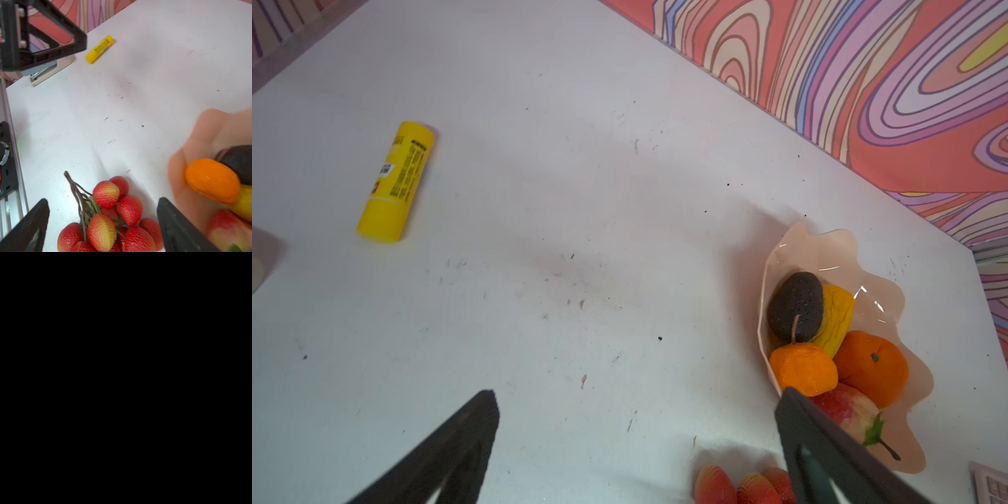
1. Can you tell me which is farther away, the yellow tube located at <99, 49> or the spot at <87, 219>?
The yellow tube located at <99, 49>
2. Quick one: depth of the peach-pink fruit bowl located at <213, 122>, in mm? Don't use digits.
Two hundred forty-seven millimetres
3. Depth to the spot at <147, 140>, please. Use mm. Don't use digits.
Three hundred one millimetres
4. I want to know how far the spot at <148, 35> is from the camera. Use mm. Don't use digits.
Four hundred thirty-five millimetres
5. depth of the spot at <206, 114>
Use mm. Don't use digits.
Two hundred thirty-nine millimetres
6. Could you estimate how far the spot at <190, 82> is from the camera, in mm? Don't use digits.
Three hundred forty-eight millimetres
7. depth of the spot at <179, 123>
Use mm. Don't use digits.
Three hundred nine millimetres
8. Length of the straight line joining the spot at <206, 114> and the yellow tube located at <99, 49>, in mm? Don't use digits.
Three hundred twenty-eight millimetres
